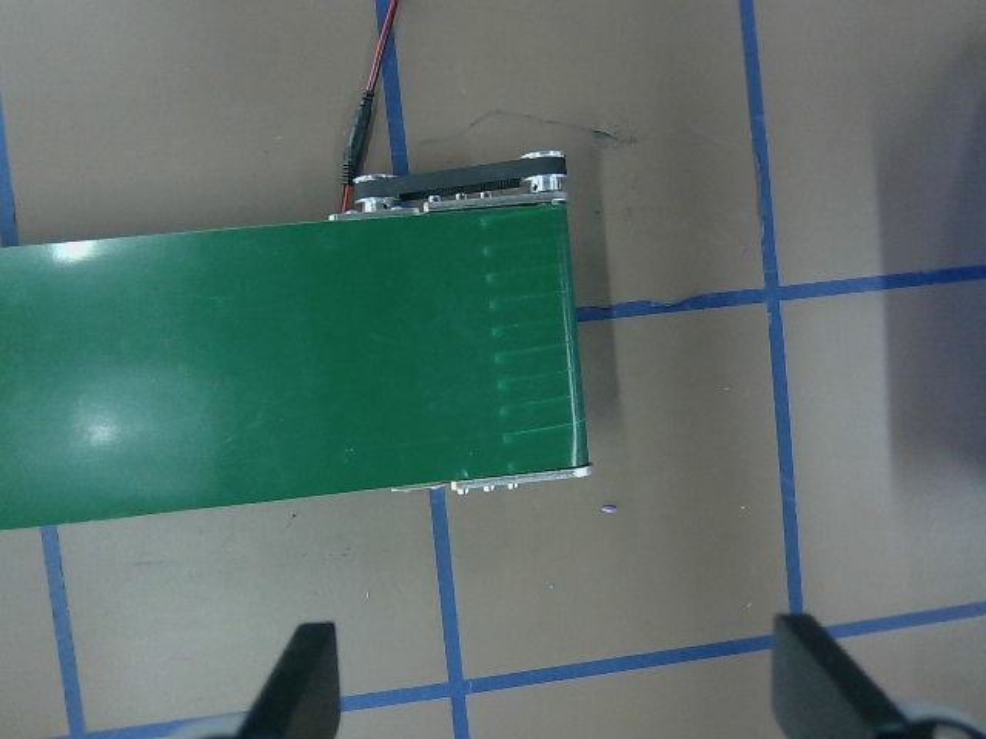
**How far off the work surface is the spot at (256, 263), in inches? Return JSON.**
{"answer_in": 2.6}

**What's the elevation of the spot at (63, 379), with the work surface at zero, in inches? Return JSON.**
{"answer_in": 2.6}

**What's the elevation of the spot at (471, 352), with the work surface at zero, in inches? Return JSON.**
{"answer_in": 2.7}

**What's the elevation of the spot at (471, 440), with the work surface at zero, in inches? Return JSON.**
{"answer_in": 2.8}

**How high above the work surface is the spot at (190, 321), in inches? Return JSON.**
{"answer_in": 2.6}

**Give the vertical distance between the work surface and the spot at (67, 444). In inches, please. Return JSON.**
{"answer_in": 2.7}

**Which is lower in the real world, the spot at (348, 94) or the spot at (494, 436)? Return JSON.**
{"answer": "spot at (348, 94)"}

